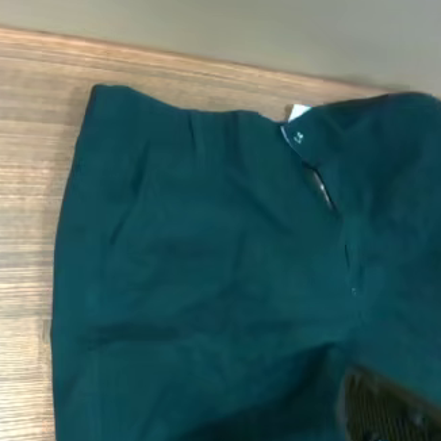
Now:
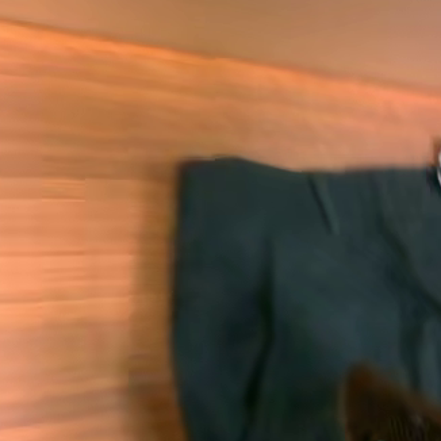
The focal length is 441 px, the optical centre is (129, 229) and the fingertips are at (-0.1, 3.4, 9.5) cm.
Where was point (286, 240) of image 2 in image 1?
[159, 151]
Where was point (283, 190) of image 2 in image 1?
[164, 121]
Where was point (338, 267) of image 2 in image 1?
[197, 175]
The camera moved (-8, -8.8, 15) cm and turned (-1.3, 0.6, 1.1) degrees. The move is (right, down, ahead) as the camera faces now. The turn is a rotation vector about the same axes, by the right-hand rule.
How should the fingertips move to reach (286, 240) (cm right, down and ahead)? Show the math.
Match in image 1: (159, 151)
Lens distortion: small
With the camera's turn undone = (159, 151) rotated by (1.3, -0.6, -1.1) degrees = (153, 140)
Parallax in x = 153 - 286 = -133 px
Pixels from centre = 153 - 129 = 24 px
Depth = (focal length · move right - pixels from centre · move ahead) / parallax = (441 · (-8) - 24 · 15) / (-133) = (-3528 - 360) / (-133) = -3888 / (-133) = 29.2 cm
Right of the camera = (x - centre x) · depth / focal length = (286 - 129) · 29.2 / 441 = 10.4 cm
Down from the camera = (y - centre y) · depth / focal length = (240 - 229) · 29.2 / 441 = 0.7 cm
Offset = (right, down, depth) - fingertips = (10.4, 0.7, 29.2) - (-0.1, 3.4, 9.5) = (10.5, -2.7, 19.7) cm
Between the fingers? no
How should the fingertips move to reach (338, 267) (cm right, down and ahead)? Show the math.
Match in image 1: (197, 175)
Lens distortion: small
With the camera's turn undone = (197, 175) rotated by (1.3, -0.6, -1.1) degrees = (191, 164)
Parallax in x = 191 - 338 = -147 px
Pixels from centre = 191 - 129 = 62 px
Depth = (focal length · move right - pixels from centre · move ahead) / parallax = (441 · (-8) - 62 · 15) / (-147) = (-3528 - 930) / (-147) = -4458 / (-147) = 30.3 cm
Right of the camera = (x - centre x) · depth / focal length = (338 - 129) · 30.3 / 441 = 14.4 cm
Down from the camera = (y - centre y) · depth / focal length = (267 - 229) · 30.3 / 441 = 2.6 cm
Offset = (right, down, depth) - fingertips = (14.4, 2.6, 30.3) - (-0.1, 3.4, 9.5) = (14.5, -0.8, 20.8) cm
Between the fingers? no
